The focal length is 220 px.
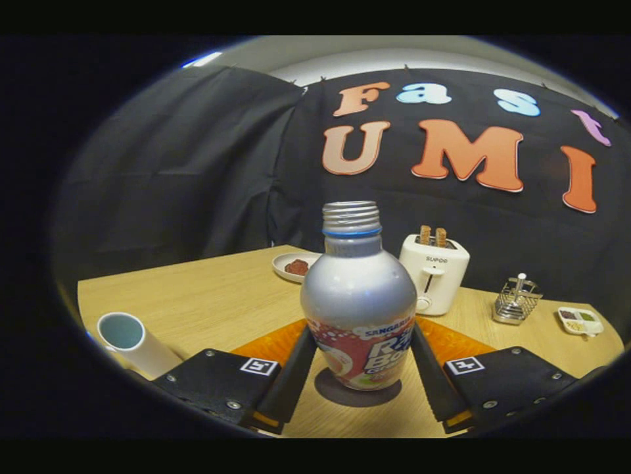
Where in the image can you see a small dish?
(580,320)

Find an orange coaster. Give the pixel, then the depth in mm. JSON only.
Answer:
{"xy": [450, 342], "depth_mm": 86}

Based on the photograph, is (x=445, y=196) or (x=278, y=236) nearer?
(x=445, y=196)

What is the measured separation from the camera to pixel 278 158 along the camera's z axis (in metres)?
0.998

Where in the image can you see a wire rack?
(516,299)

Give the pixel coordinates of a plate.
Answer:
[280, 267]

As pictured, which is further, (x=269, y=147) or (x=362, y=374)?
(x=269, y=147)

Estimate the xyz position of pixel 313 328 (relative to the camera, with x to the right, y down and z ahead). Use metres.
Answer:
(-0.003, 0.058, 0.109)

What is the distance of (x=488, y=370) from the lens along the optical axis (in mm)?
49

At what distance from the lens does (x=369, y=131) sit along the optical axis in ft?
2.469

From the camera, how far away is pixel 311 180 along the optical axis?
96.3 centimetres

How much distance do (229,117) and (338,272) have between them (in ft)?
3.229

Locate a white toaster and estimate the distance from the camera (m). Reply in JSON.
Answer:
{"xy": [434, 273], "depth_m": 0.348}

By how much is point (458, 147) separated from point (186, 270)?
0.921 m

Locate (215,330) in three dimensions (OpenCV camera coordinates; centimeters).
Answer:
(-16.3, 15.9, 27.8)

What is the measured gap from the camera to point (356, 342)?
9.5 centimetres

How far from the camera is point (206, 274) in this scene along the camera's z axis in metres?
0.484

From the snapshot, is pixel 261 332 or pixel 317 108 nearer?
pixel 261 332

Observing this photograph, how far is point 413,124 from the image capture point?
2.080 ft

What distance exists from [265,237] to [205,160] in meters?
0.488

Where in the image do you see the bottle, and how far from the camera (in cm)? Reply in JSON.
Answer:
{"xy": [358, 296], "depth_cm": 9.1}

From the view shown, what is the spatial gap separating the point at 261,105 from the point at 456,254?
3.497 feet

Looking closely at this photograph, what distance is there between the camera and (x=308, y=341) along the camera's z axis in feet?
0.378
